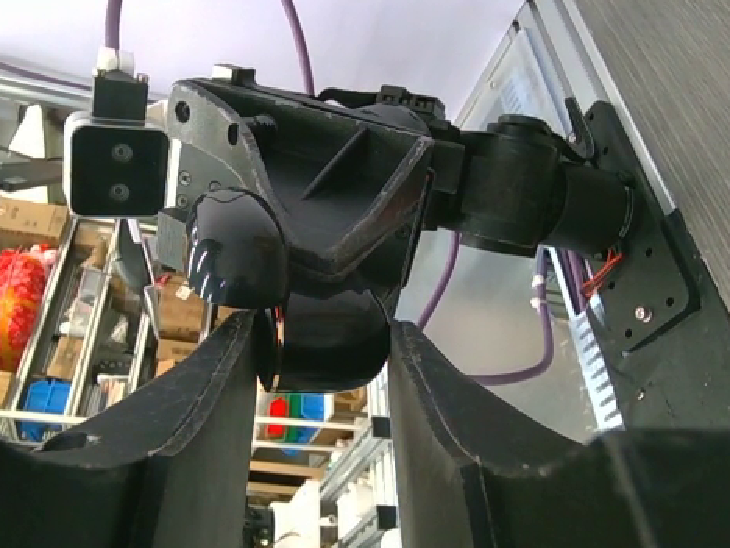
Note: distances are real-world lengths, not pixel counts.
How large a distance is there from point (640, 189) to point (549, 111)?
0.553ft

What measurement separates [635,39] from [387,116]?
0.976 feet

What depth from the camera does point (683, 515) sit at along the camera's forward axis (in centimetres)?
3.3

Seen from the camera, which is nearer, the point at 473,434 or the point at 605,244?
the point at 473,434

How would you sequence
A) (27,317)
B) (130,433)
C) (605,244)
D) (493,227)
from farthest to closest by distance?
1. (27,317)
2. (605,244)
3. (493,227)
4. (130,433)

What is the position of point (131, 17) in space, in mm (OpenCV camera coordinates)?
(-250, -274, 630)

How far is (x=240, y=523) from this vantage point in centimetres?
11.6

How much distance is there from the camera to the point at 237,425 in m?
0.11

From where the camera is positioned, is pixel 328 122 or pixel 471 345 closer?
pixel 328 122

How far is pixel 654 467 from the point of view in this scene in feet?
0.12

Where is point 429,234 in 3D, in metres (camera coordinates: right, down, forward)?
(0.084, -0.051, 0.804)

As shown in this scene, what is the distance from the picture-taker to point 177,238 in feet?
0.78

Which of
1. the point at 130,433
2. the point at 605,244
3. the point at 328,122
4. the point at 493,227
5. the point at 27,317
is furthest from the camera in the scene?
the point at 27,317

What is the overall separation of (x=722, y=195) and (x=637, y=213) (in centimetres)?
5.8

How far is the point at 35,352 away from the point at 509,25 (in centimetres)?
361.2

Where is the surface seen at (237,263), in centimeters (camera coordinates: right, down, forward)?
(-2.7, -0.2, 12.6)

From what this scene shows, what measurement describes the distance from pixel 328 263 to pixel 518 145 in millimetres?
264

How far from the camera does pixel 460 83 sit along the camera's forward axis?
2.397 ft

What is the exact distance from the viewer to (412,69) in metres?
0.71

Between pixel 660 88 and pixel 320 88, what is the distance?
39.7 cm

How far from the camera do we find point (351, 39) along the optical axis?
0.67m

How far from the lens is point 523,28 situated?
643mm
